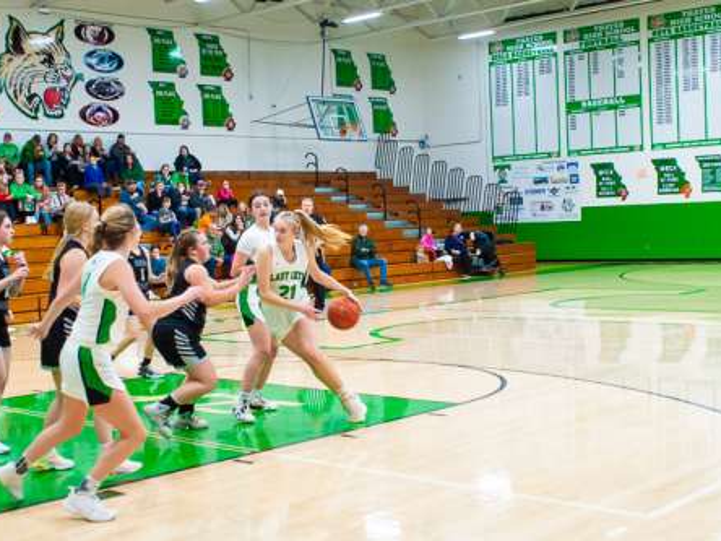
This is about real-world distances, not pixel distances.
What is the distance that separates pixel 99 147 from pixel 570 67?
500 inches

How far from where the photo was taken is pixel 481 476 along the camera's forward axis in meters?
5.58

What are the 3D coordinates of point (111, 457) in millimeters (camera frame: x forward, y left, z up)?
(5056, 1274, -955)

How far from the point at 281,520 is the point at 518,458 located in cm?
170

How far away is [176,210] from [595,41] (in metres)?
12.4

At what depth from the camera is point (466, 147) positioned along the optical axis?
1123 inches

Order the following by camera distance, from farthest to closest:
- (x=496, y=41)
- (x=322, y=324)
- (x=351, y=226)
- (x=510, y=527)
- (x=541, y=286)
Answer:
(x=496, y=41) → (x=351, y=226) → (x=541, y=286) → (x=322, y=324) → (x=510, y=527)

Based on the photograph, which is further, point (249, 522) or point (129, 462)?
point (129, 462)

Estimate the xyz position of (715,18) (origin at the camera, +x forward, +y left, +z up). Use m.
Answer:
(24.22, -8.44, 6.00)

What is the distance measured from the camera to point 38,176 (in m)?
18.7

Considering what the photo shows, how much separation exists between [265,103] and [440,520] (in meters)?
21.4

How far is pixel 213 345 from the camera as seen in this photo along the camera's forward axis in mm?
12250

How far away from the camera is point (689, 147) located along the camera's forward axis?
81.4ft

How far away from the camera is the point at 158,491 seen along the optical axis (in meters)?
5.53

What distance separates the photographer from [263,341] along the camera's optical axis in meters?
7.45

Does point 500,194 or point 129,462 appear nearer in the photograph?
point 129,462

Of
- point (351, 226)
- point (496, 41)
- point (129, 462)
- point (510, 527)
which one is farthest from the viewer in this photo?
point (496, 41)

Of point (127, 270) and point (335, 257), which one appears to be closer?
point (127, 270)

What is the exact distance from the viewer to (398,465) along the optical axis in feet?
19.4

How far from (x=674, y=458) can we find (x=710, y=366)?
3583 millimetres

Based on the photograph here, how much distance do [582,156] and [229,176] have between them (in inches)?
366

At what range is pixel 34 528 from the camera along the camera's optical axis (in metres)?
4.89

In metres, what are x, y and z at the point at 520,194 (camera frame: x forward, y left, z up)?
(27.59, -4.37, 2.09)
